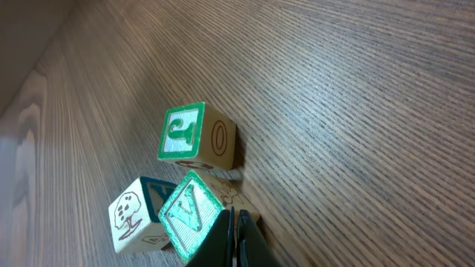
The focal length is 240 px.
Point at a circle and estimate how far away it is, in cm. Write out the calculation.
Position in the image: (220, 132)
Edges: (218, 121), (220, 155)
Apparent size = √((220 − 218)² + (155 − 121)²) = 34 px
True size ≈ 1.8 cm
Distance = focal length × true size ÷ apparent size = 240 × 1.8 ÷ 34 = 12.7 cm
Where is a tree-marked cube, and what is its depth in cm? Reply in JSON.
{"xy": [198, 132], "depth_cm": 11.8}
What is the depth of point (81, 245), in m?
0.20
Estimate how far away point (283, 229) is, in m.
0.11
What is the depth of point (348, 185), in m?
0.10
